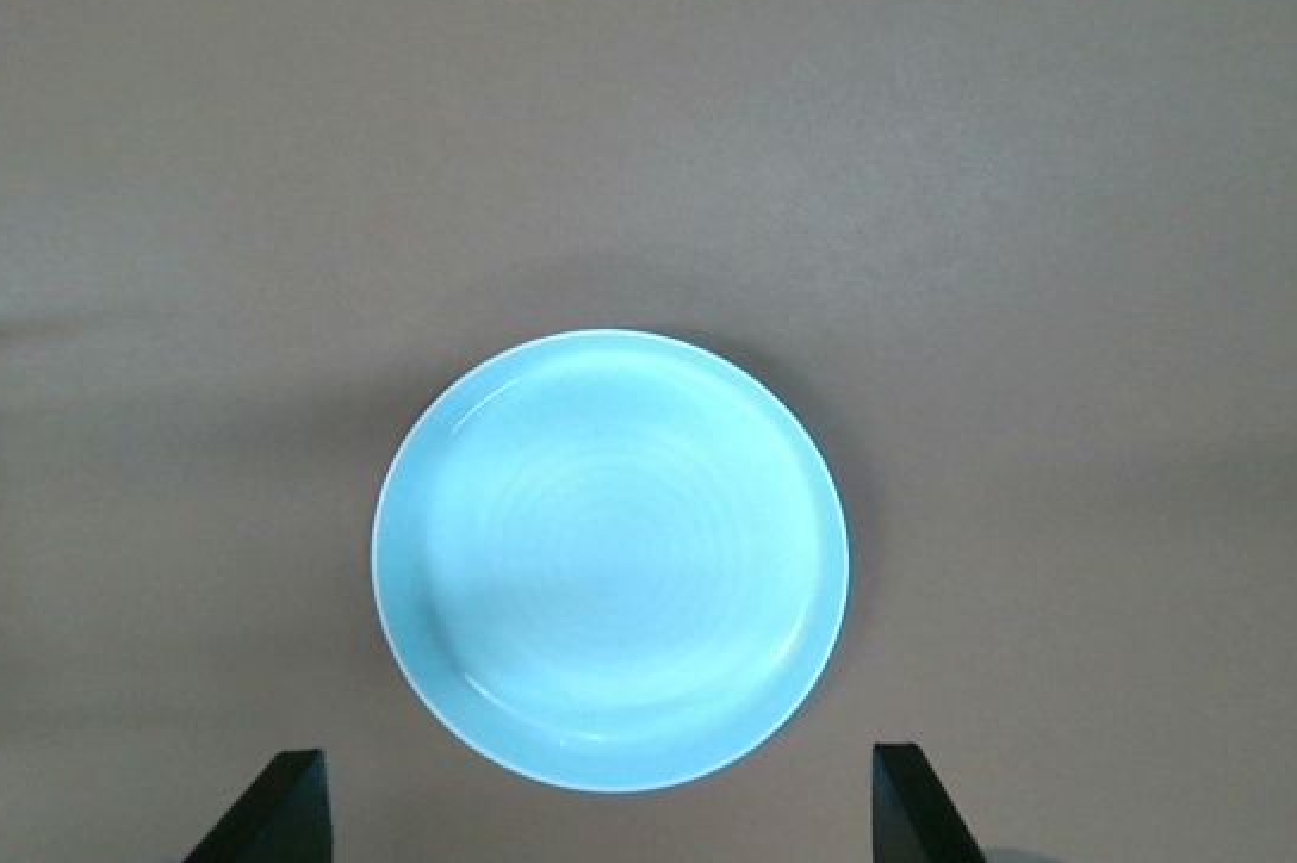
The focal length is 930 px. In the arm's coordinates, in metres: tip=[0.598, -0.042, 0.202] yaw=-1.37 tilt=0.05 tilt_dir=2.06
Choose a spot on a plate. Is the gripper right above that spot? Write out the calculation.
Plate: at (611, 549)
Where the gripper would land: (654, 506)
Error right in the picture ≈ -0.018 m
Error up in the picture ≈ -0.018 m
Picture right, in the arm's axes = (cos(yaw), sin(yaw)) = (cos(-1.37), sin(-1.37)) = (0.199, -0.980)
Picture up, in the arm's axes = (-sin(yaw), cos(yaw)) = (0.980, 0.199)
Move = error right * picture right + error up * picture up = -0.018 * (0.199, -0.980) + (-0.018) * (0.980, 0.199) = (-0.021, 0.014) m
New position = tip + move = (0.598, -0.042) + (-0.021, 0.014) = (0.577, -0.028) m
Distance to move = sqrt((-0.021)^2 + 0.014^2) = 0.025 m
Lined up (within 0.02 m)? 0.025 >= 0.02, so no
